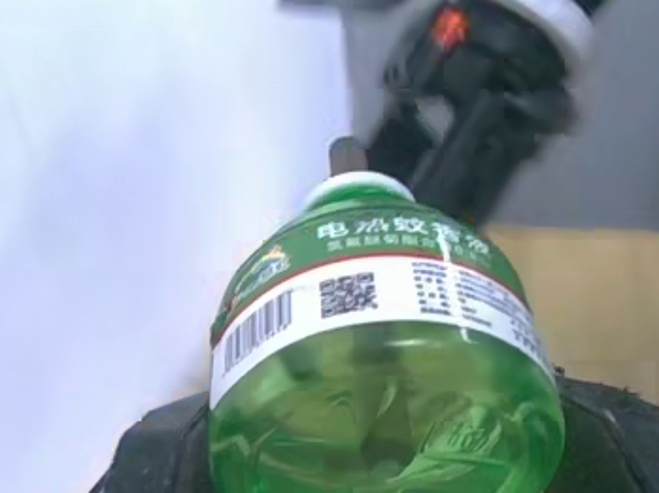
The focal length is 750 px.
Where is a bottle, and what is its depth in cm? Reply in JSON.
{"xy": [384, 378], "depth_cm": 7.6}
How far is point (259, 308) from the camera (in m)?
0.09
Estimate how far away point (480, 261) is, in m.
0.09
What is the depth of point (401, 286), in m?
0.08
